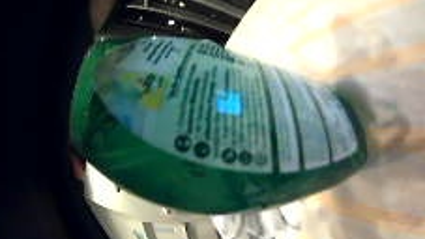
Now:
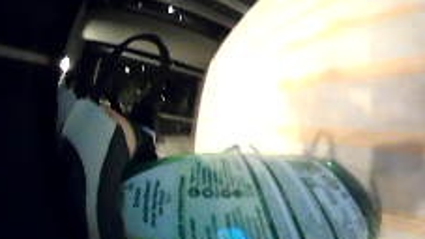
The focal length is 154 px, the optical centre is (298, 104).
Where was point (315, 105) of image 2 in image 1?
[295, 64]
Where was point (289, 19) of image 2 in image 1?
[276, 9]
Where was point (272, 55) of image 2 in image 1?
[264, 39]
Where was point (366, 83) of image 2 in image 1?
[329, 35]
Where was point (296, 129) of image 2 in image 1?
hidden
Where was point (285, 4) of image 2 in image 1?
out of view
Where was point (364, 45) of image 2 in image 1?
[327, 11]
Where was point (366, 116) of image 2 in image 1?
[331, 58]
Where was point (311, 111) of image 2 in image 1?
[292, 69]
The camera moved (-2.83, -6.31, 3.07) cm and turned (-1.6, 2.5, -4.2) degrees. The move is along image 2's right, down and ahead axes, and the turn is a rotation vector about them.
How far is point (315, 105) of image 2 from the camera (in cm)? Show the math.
Same point in image 1: (295, 64)
Lens distortion: small
Without the rotation = (295, 64) rotated by (1.6, -2.5, 4.2) degrees = (291, 59)
Disparity in y = 59 − 105 = -46 px
Pixels from centre = 59 − 104 = -45 px
Depth = (focal length × move down − pixels from centre × move ahead) ÷ disparity = (154 × (-6.31) − (-45) × 3.07) ÷ (-46) = (-971.74 − (-138.15)) ÷ (-46) = -833.59 ÷ (-46) = 18.1 cm
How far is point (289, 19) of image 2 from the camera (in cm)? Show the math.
Same point in image 1: (276, 9)
Lens distortion: too large to triangulate
Depth ≈ 25.6 cm
